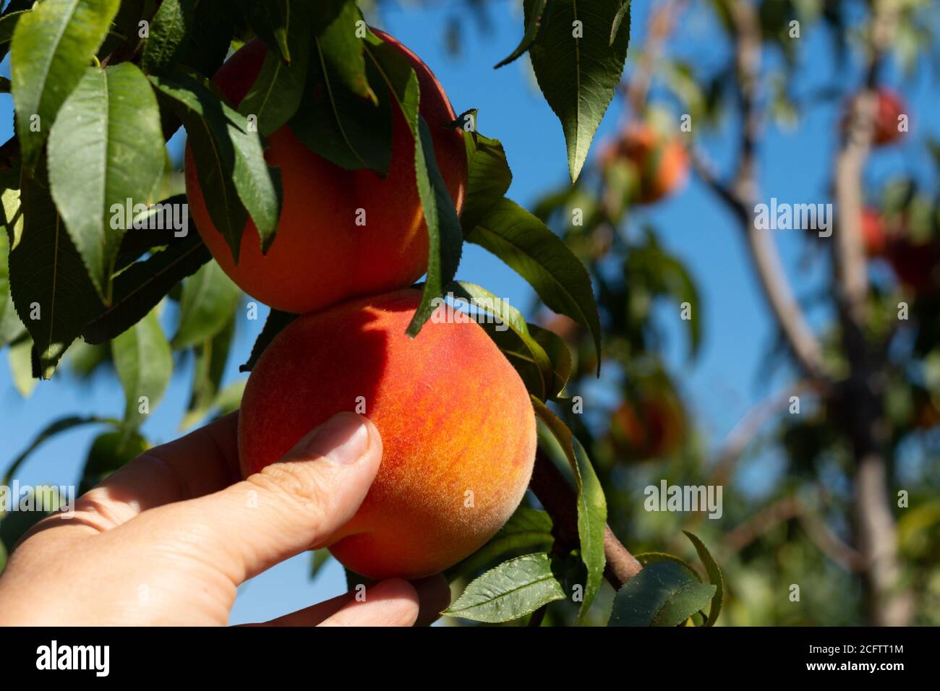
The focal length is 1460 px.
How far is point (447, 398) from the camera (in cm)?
38.8
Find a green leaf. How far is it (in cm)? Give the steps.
Location: (425, 181)
Edge pixels: (391, 45), (433, 310)
Apparent size = sqrt((433 - 391)^2 + (310 - 45)^2) = 268 px
Physical size ≈ 6.5 cm
Distance = focal length * physical size / apparent size = 1460 * 6.5 / 268 = 35.4 cm
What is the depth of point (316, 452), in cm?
38.2
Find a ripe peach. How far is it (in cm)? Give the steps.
Location: (416, 424)
Edge pixels: (287, 328), (504, 520)
Apparent size = sqrt((504 - 287)^2 + (520 - 328)^2) = 290 px
Physical size ≈ 7.8 cm
Distance = focal length * physical size / apparent size = 1460 * 7.8 / 290 = 39.3 cm
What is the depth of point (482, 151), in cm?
41.1
